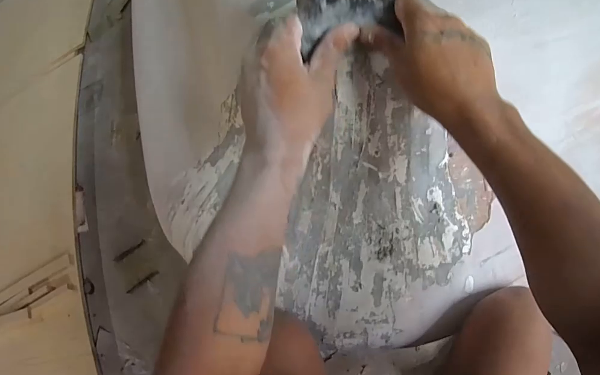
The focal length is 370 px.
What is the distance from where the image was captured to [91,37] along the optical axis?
1.357 metres

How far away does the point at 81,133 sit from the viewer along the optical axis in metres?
1.125

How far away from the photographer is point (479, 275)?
410 mm

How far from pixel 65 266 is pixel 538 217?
100.7 cm

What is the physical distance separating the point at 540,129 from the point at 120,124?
3.797ft

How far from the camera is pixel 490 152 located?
0.246 metres

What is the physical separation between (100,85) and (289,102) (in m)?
1.223

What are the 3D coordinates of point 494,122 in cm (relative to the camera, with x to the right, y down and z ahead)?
(14.3, -4.9, 24.5)

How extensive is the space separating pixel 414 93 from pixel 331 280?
241 millimetres

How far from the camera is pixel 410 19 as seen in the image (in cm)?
27.0

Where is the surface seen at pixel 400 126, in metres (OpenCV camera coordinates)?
(0.101, -0.062, 0.360)

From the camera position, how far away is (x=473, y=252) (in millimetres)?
410

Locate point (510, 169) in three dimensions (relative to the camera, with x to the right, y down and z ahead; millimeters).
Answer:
(151, -13, 236)

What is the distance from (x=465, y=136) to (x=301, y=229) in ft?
0.769

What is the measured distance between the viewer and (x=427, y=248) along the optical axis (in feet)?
1.356

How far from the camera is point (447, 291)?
1.352 ft

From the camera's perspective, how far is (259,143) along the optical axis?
0.967ft

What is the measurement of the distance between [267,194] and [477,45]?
210 millimetres
